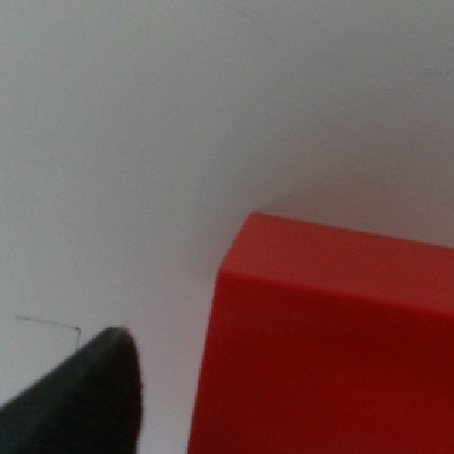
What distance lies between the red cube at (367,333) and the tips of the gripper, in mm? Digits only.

23

